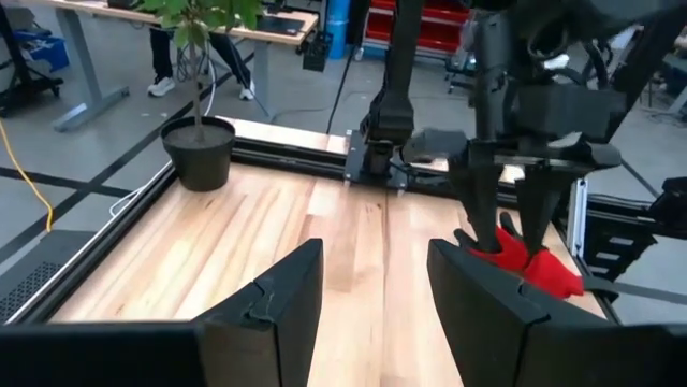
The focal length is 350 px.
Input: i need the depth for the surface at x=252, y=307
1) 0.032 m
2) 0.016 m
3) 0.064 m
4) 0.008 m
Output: 3) 0.064 m
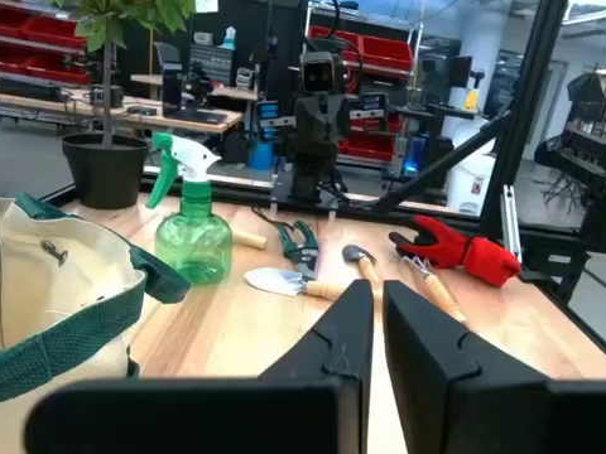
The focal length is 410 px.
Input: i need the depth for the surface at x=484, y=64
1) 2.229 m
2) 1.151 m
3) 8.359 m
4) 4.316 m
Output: 4) 4.316 m
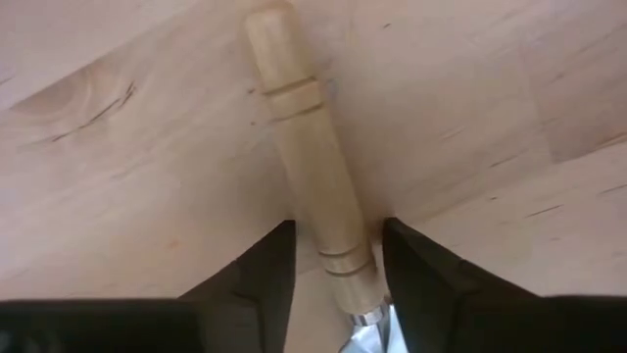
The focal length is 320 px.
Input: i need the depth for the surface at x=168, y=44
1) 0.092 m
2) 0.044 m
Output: 1) 0.092 m
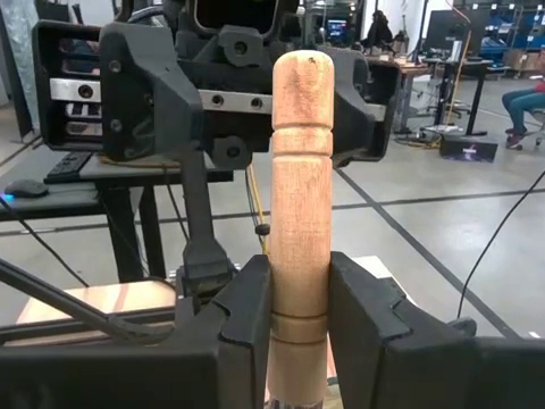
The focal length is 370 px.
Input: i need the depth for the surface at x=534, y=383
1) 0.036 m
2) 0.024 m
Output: 1) 0.036 m
